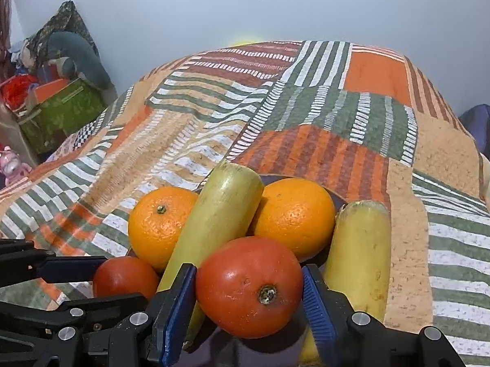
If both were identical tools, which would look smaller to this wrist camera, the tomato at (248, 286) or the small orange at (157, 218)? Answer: The small orange
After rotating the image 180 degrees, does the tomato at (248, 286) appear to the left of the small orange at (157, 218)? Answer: Yes
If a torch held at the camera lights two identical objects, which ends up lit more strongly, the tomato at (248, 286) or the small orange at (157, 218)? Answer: The tomato
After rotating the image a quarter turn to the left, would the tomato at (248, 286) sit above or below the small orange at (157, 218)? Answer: Above
